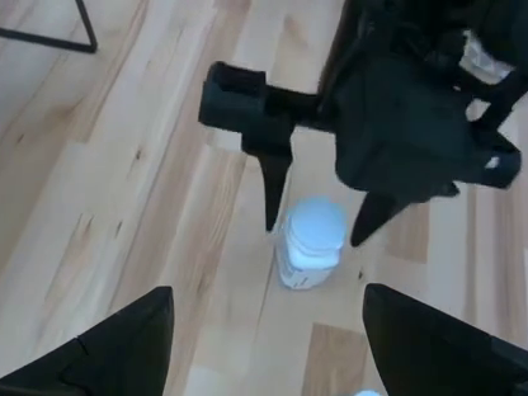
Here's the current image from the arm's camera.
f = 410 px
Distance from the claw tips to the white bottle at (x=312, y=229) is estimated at 17.9 cm.
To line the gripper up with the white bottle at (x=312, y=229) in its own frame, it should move 4.5 cm to the right and 3.8 cm down.
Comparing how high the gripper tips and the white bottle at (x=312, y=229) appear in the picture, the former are lower.
